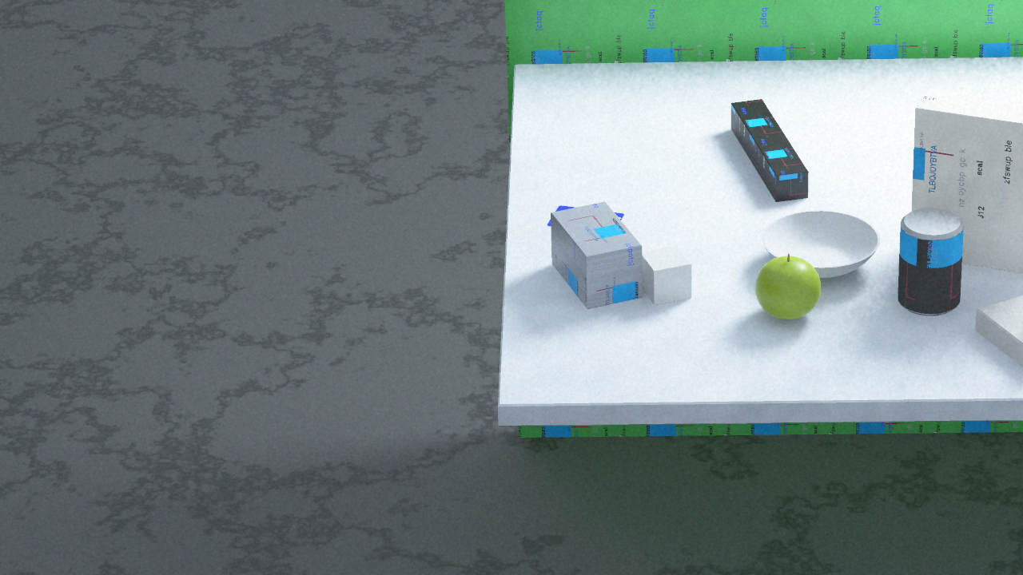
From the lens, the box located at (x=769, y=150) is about 421 centimetres away.
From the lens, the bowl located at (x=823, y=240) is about 407 centimetres away.
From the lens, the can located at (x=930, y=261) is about 388 centimetres away.
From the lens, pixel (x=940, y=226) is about 388 centimetres away.
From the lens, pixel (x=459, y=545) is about 460 centimetres away.
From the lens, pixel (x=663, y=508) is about 467 centimetres away.
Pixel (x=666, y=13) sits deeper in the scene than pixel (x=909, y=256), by 59 centimetres.
